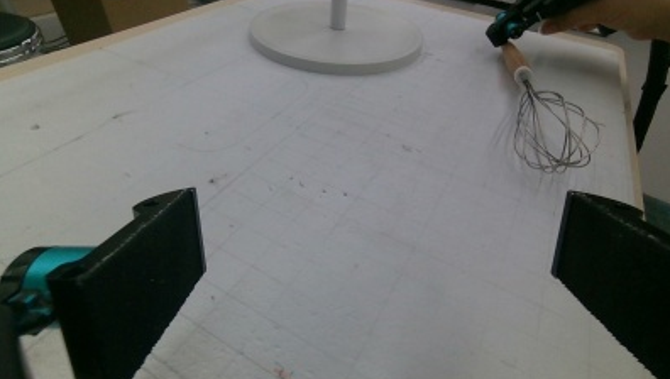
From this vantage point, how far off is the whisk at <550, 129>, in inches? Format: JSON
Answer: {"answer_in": 13.2}
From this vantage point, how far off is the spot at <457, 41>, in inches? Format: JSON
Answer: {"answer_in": 19.4}
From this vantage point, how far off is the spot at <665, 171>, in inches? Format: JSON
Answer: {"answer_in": 52.7}
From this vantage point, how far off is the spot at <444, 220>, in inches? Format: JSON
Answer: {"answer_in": 9.3}
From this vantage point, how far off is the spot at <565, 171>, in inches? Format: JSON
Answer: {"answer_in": 11.3}
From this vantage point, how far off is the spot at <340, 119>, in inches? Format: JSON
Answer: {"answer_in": 12.6}
